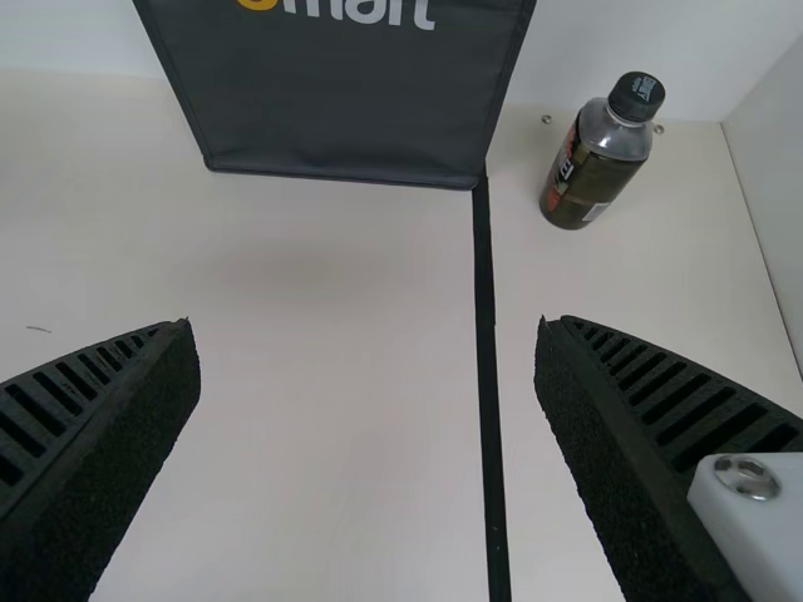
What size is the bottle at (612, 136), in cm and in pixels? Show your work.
Physical size ≈ 16.4 cm
Endpoints: (563, 227), (646, 74)
Size in the image = sqrt((646 - 563)^2 + (227 - 74)^2) = 174 px
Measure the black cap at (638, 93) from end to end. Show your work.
Physical size ≈ 4.0 cm
Endpoints: (623, 118), (651, 75)
Size in the image = sqrt((651 - 623)^2 + (118 - 75)^2) = 51 px
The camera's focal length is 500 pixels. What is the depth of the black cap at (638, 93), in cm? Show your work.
Distance = focal length * physical size / size in the image = 500 * 4.0 / 51 = 39.2 cm
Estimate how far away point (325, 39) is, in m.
0.389
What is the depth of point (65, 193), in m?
0.506
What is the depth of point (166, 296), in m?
0.464
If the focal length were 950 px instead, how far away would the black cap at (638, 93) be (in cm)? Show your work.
Distance = focal length * physical size / size in the image = 950 * 4.0 / 51 = 74.5 cm
